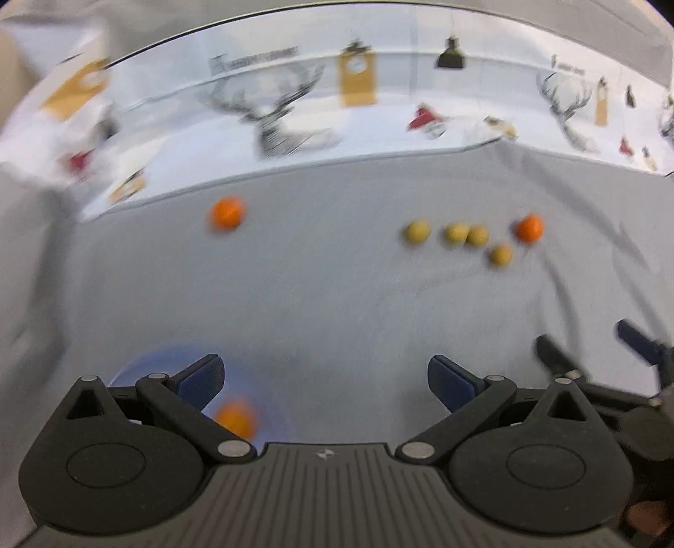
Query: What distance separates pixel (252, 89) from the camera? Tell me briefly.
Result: The z-distance from the camera to pixel (252, 89) is 40.7 centimetres.
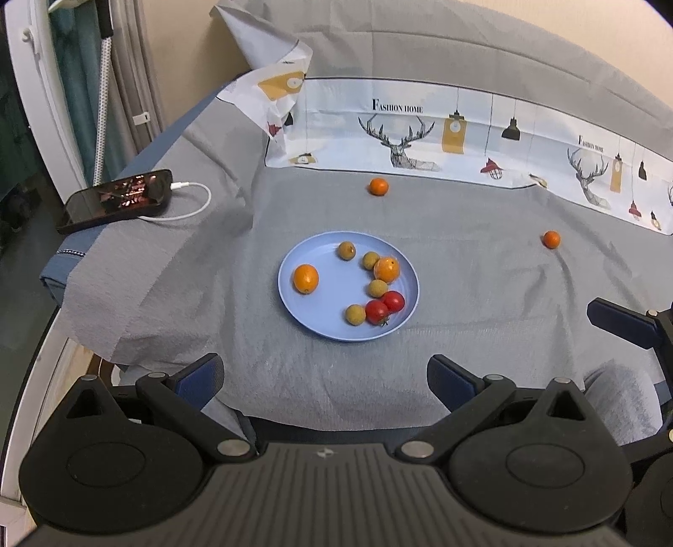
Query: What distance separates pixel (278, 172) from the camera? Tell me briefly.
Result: The z-distance from the camera to pixel (278, 172) is 63.2 centimetres.
